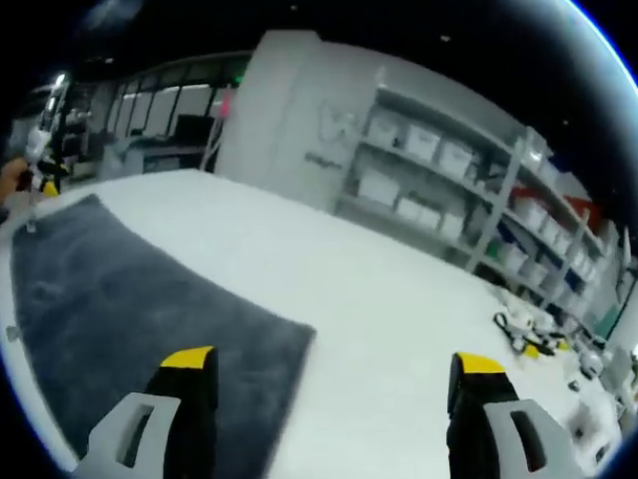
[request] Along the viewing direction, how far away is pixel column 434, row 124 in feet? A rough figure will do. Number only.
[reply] 6
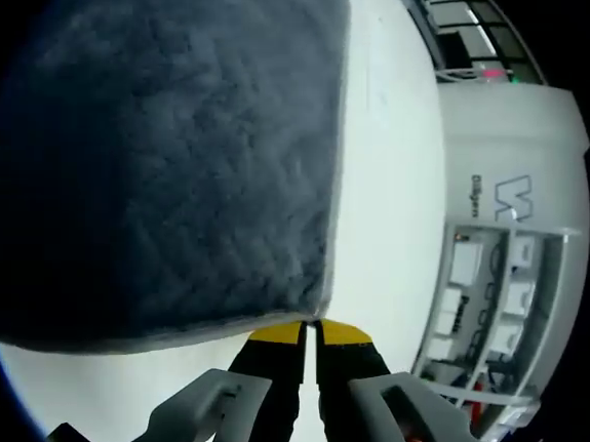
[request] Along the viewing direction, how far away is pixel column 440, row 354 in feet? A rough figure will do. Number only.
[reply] 5
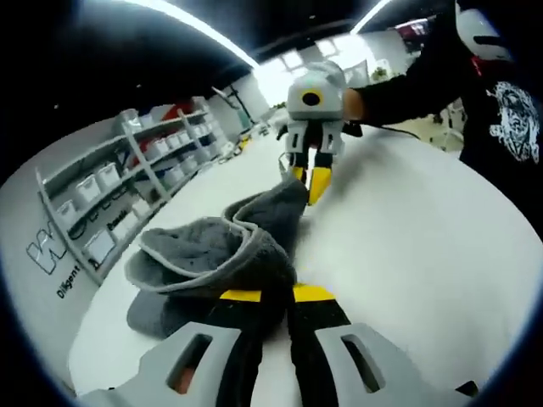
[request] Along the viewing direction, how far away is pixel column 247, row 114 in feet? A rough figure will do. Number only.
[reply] 7
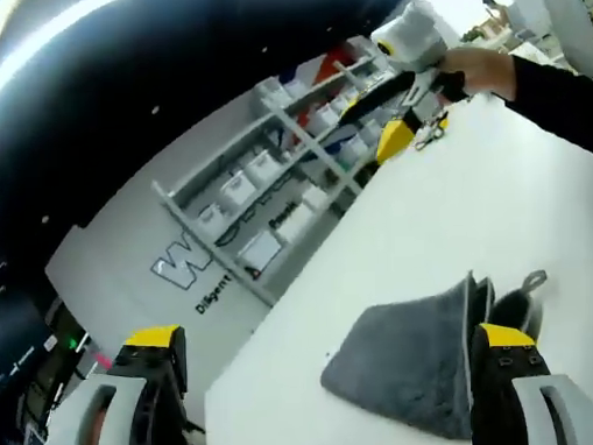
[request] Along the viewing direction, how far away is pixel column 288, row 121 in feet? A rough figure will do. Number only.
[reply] 8
